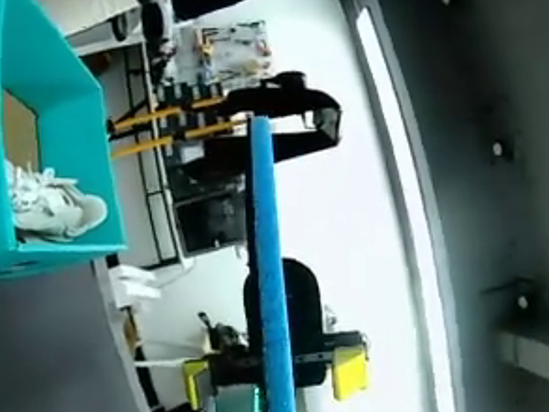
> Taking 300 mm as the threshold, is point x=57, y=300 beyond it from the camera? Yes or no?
yes
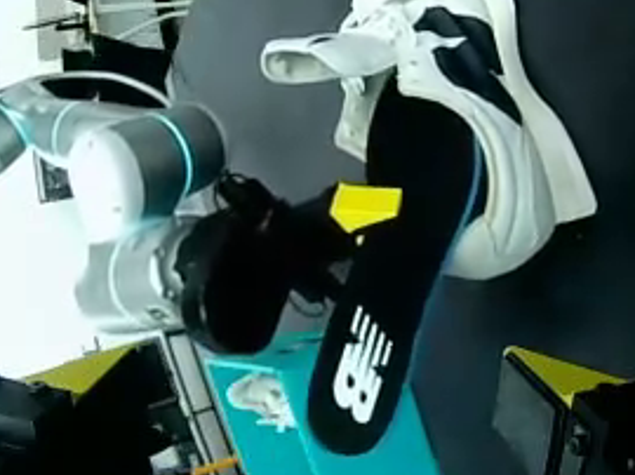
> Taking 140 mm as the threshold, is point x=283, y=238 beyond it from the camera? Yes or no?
yes
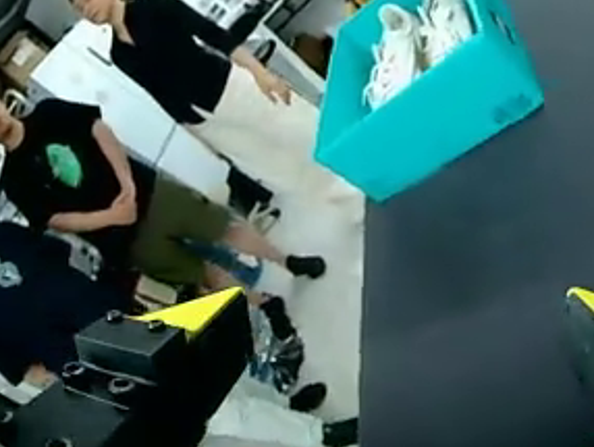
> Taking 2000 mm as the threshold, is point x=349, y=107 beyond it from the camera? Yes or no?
no
